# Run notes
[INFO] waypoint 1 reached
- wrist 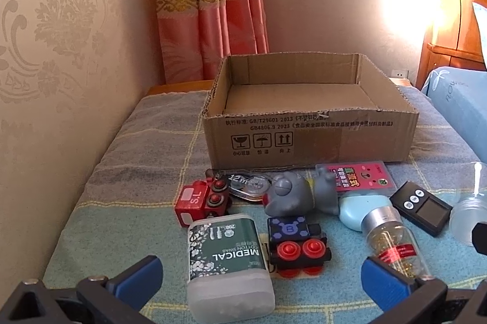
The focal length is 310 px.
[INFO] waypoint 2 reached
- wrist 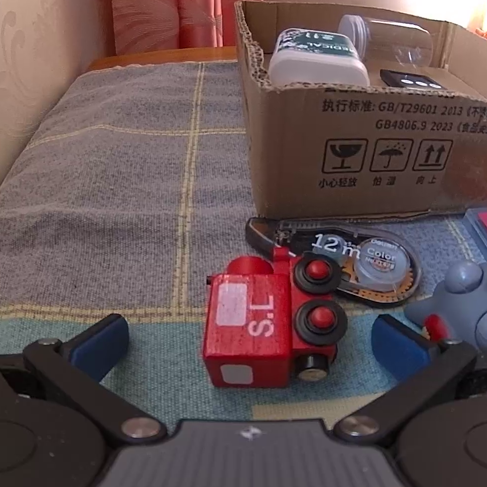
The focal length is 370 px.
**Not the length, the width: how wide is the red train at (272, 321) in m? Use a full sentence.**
From the image, the width of the red train at (272, 321) is estimated at 0.049 meters.

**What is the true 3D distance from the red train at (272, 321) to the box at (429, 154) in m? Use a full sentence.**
The distance from the red train at (272, 321) to the box at (429, 154) is 0.114 meters.

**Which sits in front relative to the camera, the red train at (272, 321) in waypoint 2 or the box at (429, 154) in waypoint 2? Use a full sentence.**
Depth-wise, of the red train at (272, 321) in waypoint 2 and the box at (429, 154) in waypoint 2, the nearer is the red train.

